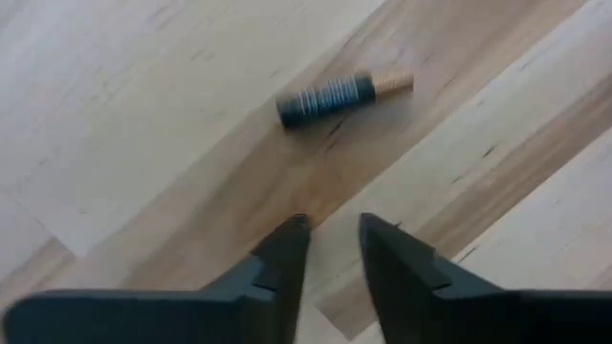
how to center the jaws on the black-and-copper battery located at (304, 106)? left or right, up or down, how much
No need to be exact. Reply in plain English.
For the TCP to aim directly at the black-and-copper battery, the required in-plane correction is 1 centimeter left and 4 centimeters up.
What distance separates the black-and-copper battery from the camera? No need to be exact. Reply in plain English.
The black-and-copper battery appears at a camera distance of 10 centimeters.
